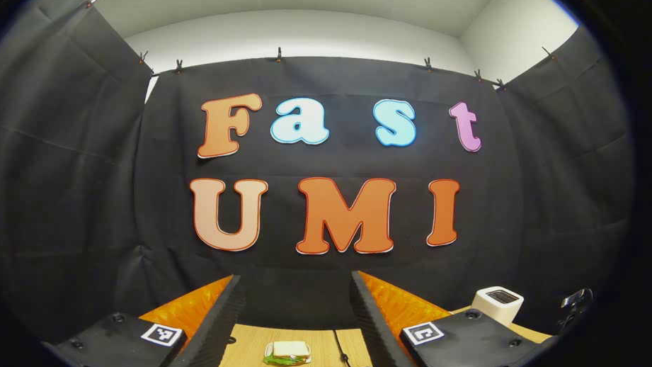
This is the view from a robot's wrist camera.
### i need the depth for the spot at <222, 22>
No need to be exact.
about 179 centimetres

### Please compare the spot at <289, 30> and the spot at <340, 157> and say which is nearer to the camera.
the spot at <340, 157>

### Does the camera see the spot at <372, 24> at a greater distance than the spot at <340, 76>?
yes

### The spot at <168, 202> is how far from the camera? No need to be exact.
about 78 centimetres

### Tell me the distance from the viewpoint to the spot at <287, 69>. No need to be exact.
about 90 centimetres

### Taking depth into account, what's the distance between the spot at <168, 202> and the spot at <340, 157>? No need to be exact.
about 74 centimetres

